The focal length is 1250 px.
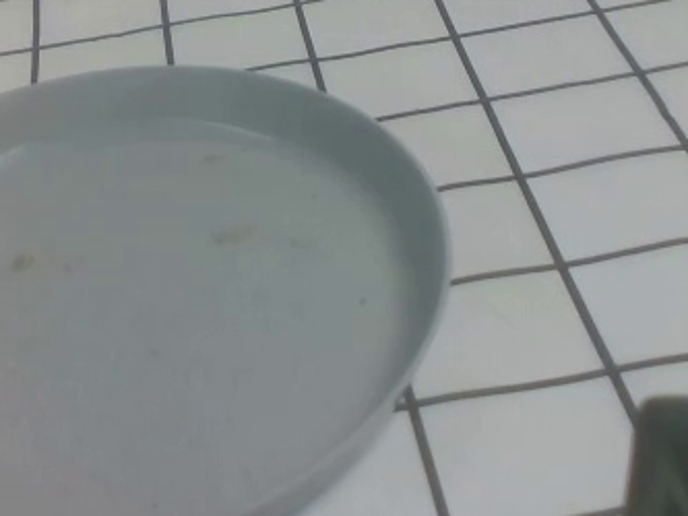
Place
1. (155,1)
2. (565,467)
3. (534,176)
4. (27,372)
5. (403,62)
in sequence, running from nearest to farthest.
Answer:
(565,467) → (27,372) → (534,176) → (403,62) → (155,1)

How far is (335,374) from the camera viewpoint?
0.312m

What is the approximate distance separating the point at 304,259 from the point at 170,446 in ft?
0.235

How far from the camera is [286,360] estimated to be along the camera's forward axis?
318 mm

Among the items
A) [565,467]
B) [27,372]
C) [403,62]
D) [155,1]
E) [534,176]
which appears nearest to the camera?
[565,467]

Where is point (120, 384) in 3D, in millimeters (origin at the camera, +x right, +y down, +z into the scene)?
(-57, 33, 317)

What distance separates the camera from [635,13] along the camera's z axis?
16.75 inches

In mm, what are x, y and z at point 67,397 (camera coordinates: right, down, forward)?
(-71, 36, 316)

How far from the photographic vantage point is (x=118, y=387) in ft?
1.038

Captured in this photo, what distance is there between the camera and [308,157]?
377 mm

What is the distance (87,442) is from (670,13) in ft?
0.796

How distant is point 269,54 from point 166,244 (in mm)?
102

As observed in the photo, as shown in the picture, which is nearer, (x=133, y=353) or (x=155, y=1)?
(x=133, y=353)

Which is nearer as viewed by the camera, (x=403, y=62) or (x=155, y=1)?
(x=403, y=62)

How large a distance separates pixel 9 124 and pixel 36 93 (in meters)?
0.013

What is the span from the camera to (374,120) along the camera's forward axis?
367mm

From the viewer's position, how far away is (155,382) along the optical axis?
0.316 metres

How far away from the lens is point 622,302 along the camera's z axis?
1.065 ft

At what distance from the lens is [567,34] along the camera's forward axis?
0.420 m

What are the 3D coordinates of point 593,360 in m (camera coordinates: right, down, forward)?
(0.060, 0.025, 0.311)

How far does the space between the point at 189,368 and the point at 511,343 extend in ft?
0.268

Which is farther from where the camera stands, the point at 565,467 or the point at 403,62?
the point at 403,62

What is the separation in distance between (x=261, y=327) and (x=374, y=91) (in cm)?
11.2
